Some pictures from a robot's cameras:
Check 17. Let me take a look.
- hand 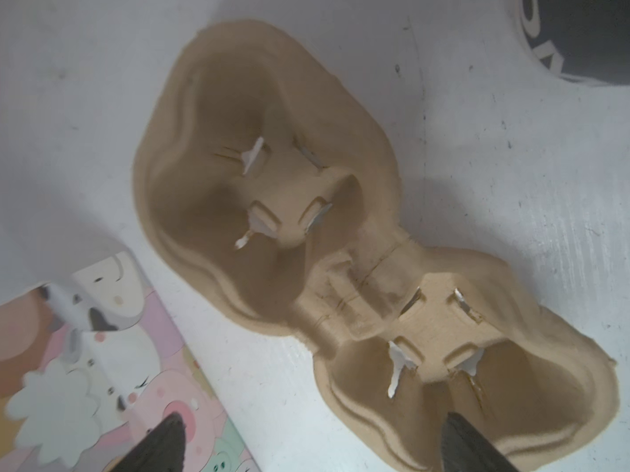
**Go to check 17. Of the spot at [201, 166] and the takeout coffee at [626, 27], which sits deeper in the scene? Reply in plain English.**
My answer is the spot at [201, 166].

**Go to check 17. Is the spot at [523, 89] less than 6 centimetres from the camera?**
No.

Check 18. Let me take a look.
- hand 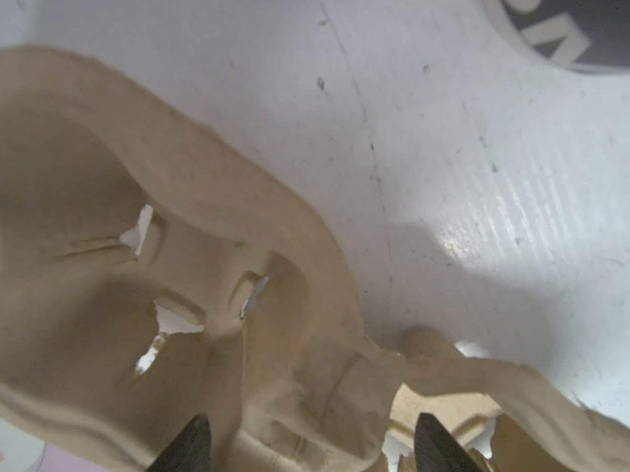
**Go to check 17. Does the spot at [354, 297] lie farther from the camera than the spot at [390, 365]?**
No.

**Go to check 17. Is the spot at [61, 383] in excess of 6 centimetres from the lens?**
Yes.

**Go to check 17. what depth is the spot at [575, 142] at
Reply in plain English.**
12.7 centimetres or so.

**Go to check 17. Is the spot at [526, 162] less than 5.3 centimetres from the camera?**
No.

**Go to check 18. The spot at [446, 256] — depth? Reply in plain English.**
About 10.3 centimetres from the camera.

